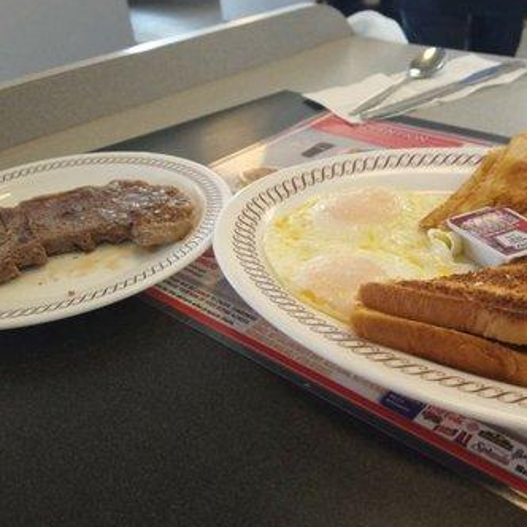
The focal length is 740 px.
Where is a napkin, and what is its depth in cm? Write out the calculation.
Position in the image: (410, 89)
Edge pixels: (305, 97), (524, 69)
Apparent size = sqrt((524 - 305)^2 + (97 - 69)^2) = 221 px
Physical size: about 19.0 cm
Distance = focal length * physical size / apparent size = 740 * 19.0 / 221 = 63.6 cm
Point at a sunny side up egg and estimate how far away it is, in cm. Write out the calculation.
Position in the image: (354, 245)
Edge pixels: (267, 257), (470, 264)
Apparent size = sqrt((470 - 267)^2 + (264 - 257)^2) = 203 px
Physical size: about 10.9 cm
Distance = focal length * physical size / apparent size = 740 * 10.9 / 203 = 39.7 cm
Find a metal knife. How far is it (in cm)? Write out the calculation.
Position in the image: (442, 91)
Edge pixels: (361, 119), (524, 62)
Apparent size = sqrt((524 - 361)^2 + (119 - 62)^2) = 173 px
Physical size: about 14.3 cm
Distance = focal length * physical size / apparent size = 740 * 14.3 / 173 = 61.2 cm
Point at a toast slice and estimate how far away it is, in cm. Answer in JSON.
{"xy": [496, 297], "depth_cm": 31.6}
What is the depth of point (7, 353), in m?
0.352
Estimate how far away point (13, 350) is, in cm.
35.3
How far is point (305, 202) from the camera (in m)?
0.427
